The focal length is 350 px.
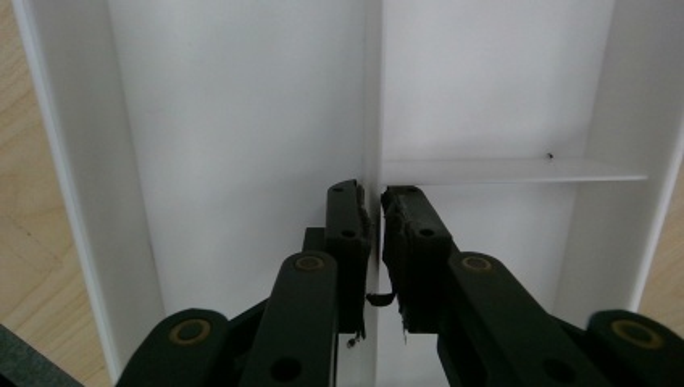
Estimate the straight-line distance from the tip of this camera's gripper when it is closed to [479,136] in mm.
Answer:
45

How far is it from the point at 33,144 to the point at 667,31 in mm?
192

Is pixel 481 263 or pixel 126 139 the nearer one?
pixel 481 263

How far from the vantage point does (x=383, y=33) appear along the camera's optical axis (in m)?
0.101

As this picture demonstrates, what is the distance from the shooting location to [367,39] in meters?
0.104

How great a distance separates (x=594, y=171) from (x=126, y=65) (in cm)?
14.8

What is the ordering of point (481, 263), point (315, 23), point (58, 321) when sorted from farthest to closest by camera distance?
point (58, 321) > point (315, 23) > point (481, 263)

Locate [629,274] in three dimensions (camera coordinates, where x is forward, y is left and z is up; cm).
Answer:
(10.9, -9.1, -2.6)

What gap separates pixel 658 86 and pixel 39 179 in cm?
19.2

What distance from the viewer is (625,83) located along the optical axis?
10.8 centimetres

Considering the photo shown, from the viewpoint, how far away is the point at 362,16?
10.3cm

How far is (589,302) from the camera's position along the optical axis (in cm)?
11.9

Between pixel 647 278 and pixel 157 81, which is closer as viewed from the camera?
pixel 157 81

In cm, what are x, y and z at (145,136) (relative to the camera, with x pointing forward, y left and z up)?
(11.0, 6.2, 1.8)

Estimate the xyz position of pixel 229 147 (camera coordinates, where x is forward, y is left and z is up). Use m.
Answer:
(0.113, 0.036, 0.015)

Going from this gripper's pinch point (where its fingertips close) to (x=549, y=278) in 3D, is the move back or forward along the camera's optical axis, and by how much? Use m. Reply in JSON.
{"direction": "forward", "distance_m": 0.020}

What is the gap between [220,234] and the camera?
0.122m

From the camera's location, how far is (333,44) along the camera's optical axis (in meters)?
0.105

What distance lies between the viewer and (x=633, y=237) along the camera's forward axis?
10.8 cm

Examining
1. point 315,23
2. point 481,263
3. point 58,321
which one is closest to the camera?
point 481,263

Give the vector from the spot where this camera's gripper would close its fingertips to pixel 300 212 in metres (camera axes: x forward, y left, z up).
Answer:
(0.008, 0.024, 0.001)

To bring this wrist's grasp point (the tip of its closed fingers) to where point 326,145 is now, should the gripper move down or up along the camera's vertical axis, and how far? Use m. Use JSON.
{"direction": "up", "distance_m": 0.023}

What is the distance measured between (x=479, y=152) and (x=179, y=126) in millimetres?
98

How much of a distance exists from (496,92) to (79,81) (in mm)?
120

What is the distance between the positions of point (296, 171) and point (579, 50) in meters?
0.098

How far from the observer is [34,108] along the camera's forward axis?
105 millimetres

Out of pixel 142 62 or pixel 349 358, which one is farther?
pixel 349 358
